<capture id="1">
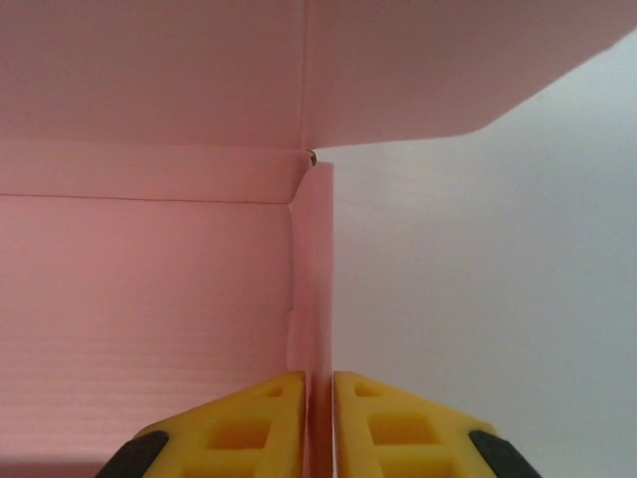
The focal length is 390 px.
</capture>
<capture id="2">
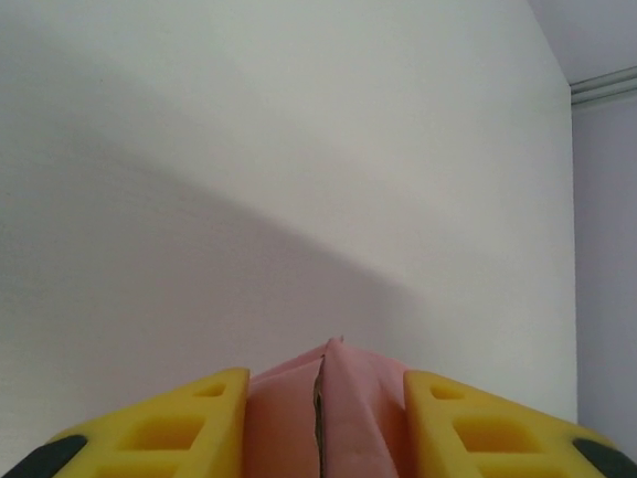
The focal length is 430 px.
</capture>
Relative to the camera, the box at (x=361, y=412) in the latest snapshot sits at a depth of 7.7 cm.
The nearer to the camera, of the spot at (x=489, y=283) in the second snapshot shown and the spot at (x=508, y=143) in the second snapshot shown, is the spot at (x=489, y=283) in the second snapshot shown.
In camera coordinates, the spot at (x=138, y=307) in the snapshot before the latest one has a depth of 12.3 cm.
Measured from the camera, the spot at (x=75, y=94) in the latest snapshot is 14.0 cm away.
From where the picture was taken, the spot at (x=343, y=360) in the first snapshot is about 12.4 cm away.
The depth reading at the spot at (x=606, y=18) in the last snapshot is 62.4 cm.
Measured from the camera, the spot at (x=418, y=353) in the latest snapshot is 28.3 cm away.
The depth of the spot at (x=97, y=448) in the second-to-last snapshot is 11.7 cm.
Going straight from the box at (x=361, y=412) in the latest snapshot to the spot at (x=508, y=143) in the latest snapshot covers 43.3 cm.
